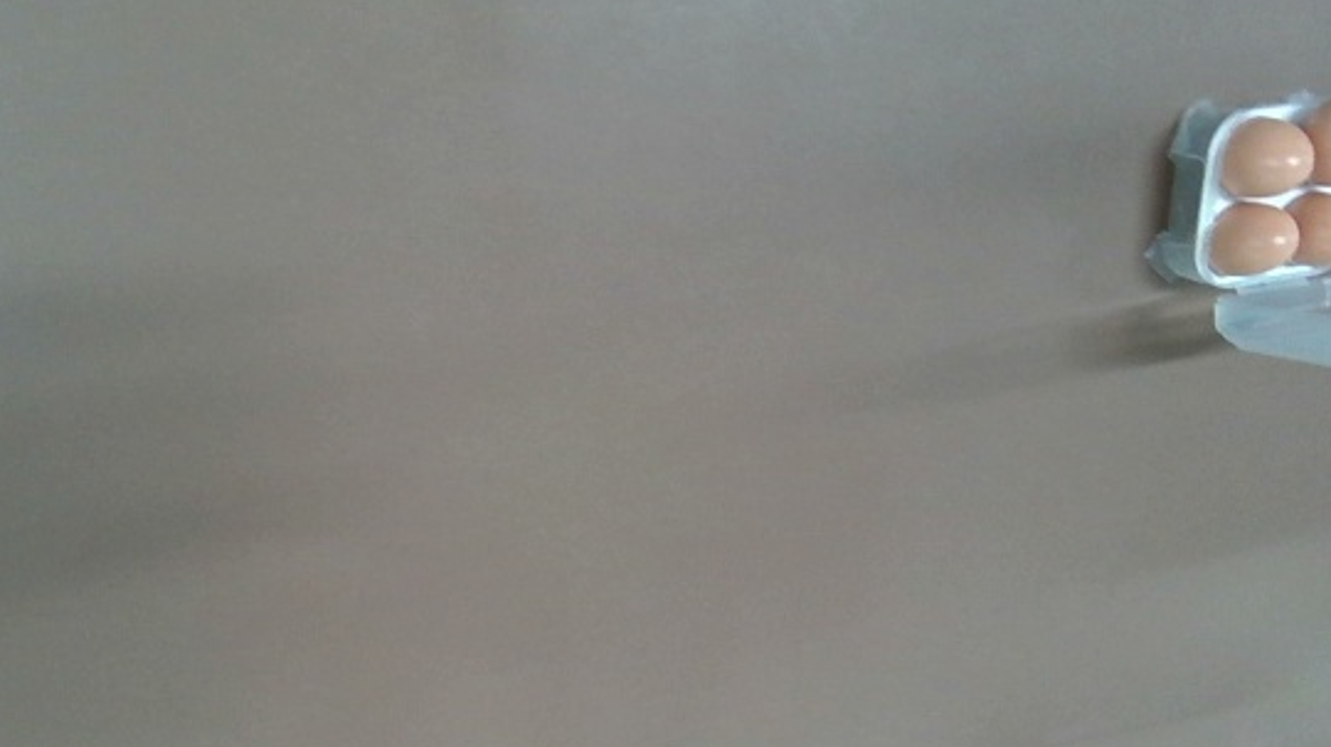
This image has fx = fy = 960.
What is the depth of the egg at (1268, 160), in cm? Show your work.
Physical size ≈ 4.0 cm
Edge pixels: (1268, 119), (1268, 195)
Size in the image = 195 - 119 = 76 px
Depth = focal length * physical size / size in the image = 960 * 4.0 / 76 = 50.5 cm
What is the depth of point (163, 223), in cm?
46.6
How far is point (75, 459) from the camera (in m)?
0.499
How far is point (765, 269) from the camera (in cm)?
53.2
